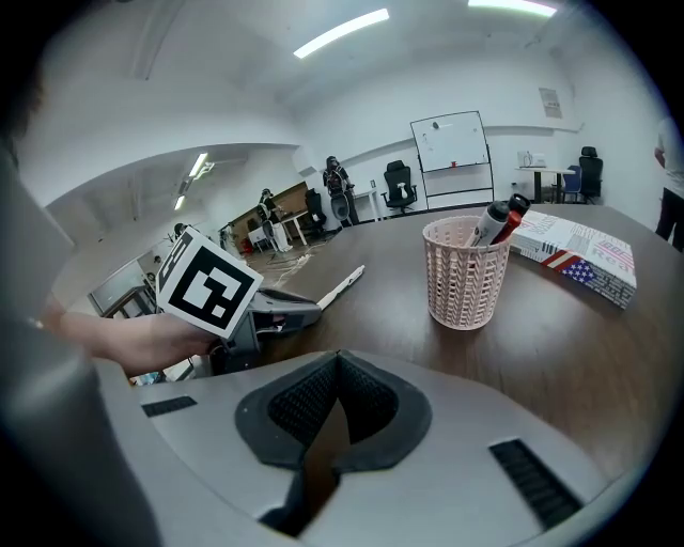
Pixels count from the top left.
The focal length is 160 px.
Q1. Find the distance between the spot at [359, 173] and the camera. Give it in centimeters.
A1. 293 centimeters

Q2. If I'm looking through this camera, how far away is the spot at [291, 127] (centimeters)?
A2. 258 centimeters

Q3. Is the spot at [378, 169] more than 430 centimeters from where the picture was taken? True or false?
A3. False

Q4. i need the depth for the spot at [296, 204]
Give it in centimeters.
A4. 376 centimeters

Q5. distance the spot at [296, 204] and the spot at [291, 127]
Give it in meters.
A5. 1.75 meters

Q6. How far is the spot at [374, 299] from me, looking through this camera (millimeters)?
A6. 240 millimeters

